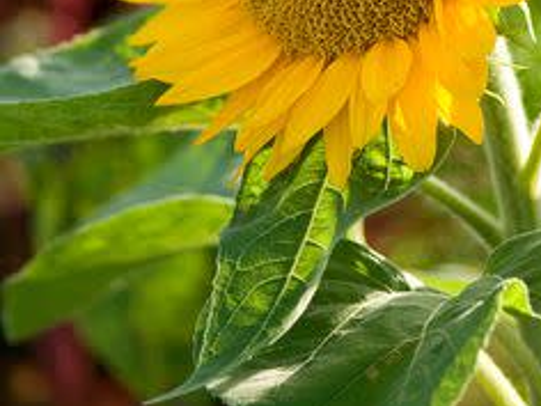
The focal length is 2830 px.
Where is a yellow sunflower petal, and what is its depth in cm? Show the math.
Location: (205, 56)
Edge pixels: (138, 67), (276, 42)
Size in pixels = sqrt((276 - 138)^2 + (67 - 42)^2) = 140 px
Real size: about 3.7 cm
Depth = focal length * real size / size in pixels = 2830 * 3.7 / 140 = 74.8 cm
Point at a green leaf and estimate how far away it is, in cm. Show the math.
Location: (283, 251)
Edge pixels: (170, 395), (381, 138)
Size in pixels = sqrt((381 - 170)^2 + (395 - 138)^2) = 333 px
Real size: about 8.3 cm
Depth = focal length * real size / size in pixels = 2830 * 8.3 / 333 = 70.5 cm
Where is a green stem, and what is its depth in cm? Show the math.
Location: (507, 143)
Edge pixels: (498, 40), (514, 232)
Size in pixels = sqrt((514 - 498)^2 + (232 - 40)^2) = 193 px
Real size: about 5.2 cm
Depth = focal length * real size / size in pixels = 2830 * 5.2 / 193 = 76.2 cm
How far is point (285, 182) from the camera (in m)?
0.731
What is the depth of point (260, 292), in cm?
69.7
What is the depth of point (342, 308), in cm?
74.1
